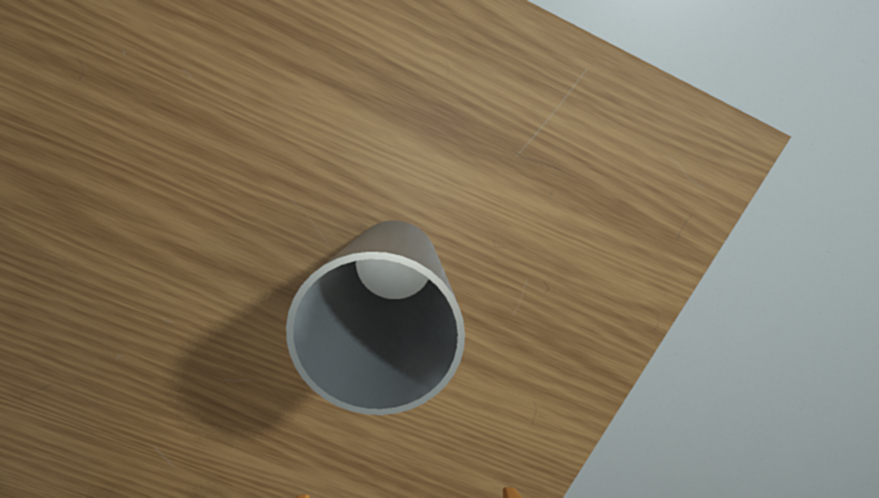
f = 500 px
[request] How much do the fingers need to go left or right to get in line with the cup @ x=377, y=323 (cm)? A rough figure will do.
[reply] Just about 2 centimetres to the left.
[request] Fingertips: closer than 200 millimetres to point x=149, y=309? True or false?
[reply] False
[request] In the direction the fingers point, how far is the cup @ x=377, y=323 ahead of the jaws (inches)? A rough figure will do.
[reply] The cup @ x=377, y=323 is 6 inches ahead.
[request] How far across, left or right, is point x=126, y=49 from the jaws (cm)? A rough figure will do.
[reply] Looks like 16 centimetres to the left.
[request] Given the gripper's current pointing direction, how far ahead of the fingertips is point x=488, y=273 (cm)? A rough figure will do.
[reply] Roughly 18 centimetres.
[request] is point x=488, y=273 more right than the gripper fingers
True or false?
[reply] True
